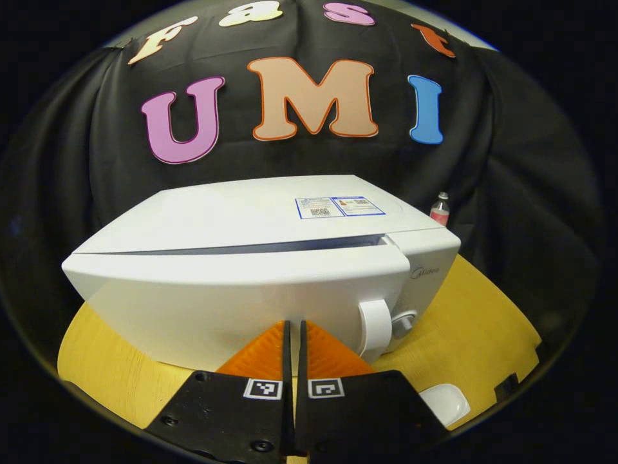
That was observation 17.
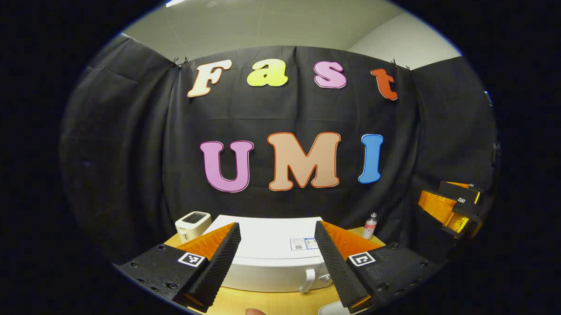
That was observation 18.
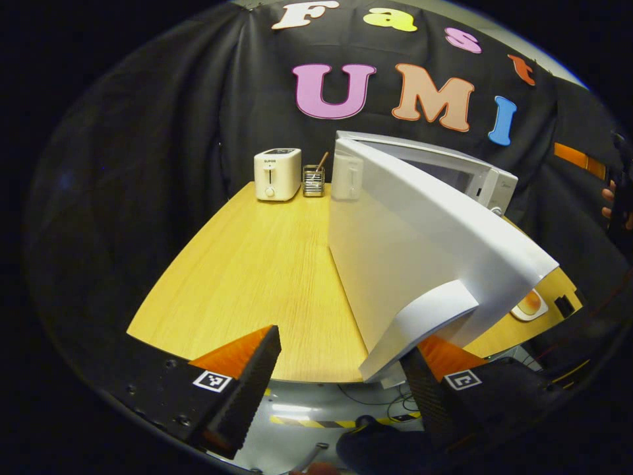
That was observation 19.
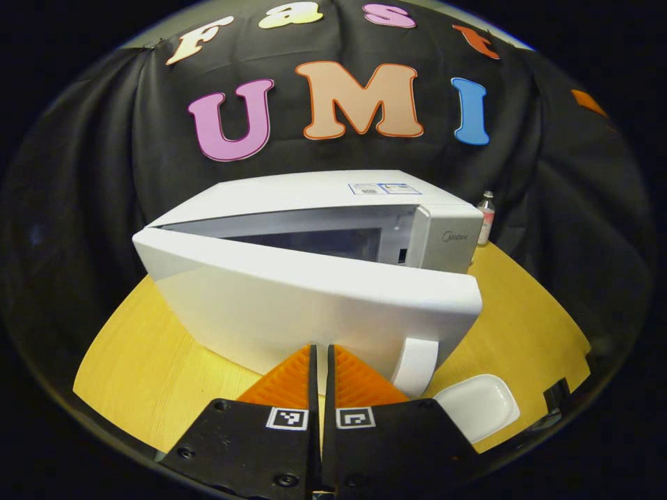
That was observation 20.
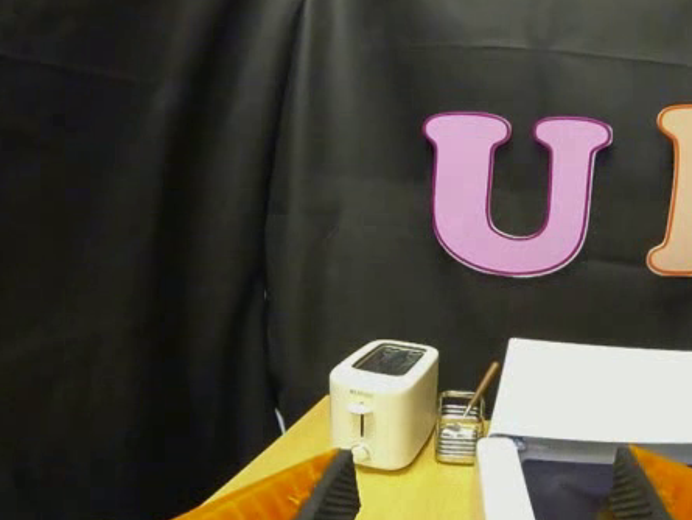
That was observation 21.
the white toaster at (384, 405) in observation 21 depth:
624 mm
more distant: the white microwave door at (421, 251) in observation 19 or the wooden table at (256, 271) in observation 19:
the wooden table
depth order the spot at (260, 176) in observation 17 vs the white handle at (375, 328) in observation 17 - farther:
the spot at (260, 176) in observation 17
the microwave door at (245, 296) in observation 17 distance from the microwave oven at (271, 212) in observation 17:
100 mm
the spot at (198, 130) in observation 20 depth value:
522 mm
